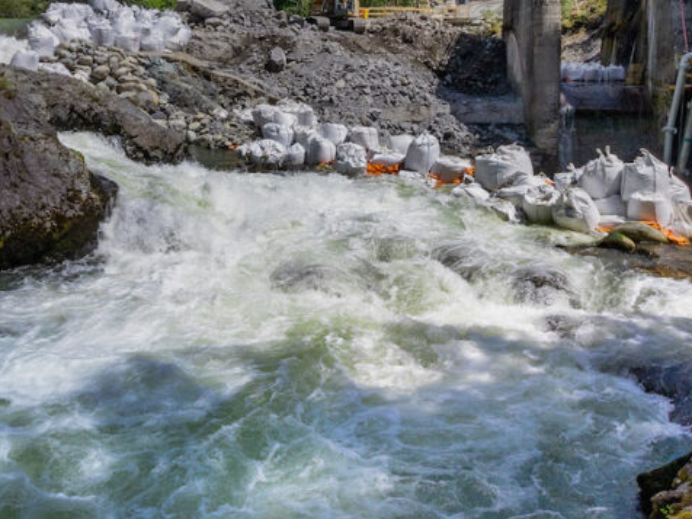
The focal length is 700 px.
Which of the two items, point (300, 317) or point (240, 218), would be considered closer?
point (300, 317)

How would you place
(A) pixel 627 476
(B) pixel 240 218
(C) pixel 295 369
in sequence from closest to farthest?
(A) pixel 627 476 < (C) pixel 295 369 < (B) pixel 240 218

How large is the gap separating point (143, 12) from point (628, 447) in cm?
1774

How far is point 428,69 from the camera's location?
19787mm

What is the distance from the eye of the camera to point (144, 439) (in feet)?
16.1

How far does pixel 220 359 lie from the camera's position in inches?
239

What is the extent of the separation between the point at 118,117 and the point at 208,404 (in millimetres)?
7692

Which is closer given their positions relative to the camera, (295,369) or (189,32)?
(295,369)

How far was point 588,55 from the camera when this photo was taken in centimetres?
2382

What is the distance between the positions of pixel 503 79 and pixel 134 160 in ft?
39.0

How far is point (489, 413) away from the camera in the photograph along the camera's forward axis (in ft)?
17.6

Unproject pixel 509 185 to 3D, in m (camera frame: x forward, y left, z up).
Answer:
(11.84, -2.74, 1.30)

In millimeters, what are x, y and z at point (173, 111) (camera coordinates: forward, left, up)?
(14944, 3817, 3303)

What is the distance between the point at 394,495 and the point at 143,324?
3236mm

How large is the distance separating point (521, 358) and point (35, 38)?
13.7 meters

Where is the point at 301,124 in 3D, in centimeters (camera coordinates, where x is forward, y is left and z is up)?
(1519, 100, 304)

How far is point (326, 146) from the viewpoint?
1379 centimetres

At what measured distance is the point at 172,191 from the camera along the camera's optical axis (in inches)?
383

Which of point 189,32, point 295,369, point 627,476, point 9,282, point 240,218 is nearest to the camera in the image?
point 627,476

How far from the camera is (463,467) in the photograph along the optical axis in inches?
185

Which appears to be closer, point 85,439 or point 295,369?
point 85,439

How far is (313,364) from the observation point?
19.8ft

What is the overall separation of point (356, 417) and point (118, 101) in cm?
898
